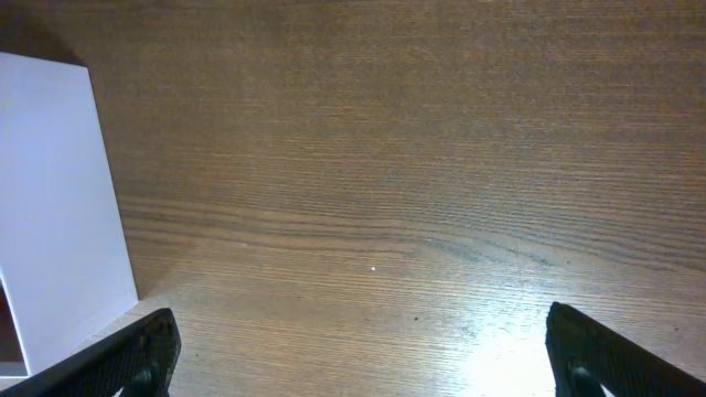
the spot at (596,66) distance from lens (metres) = 0.218
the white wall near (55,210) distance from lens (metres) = 0.229
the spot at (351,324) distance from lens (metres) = 0.276
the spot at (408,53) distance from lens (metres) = 0.232
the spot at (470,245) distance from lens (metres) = 0.251
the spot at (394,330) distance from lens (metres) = 0.272
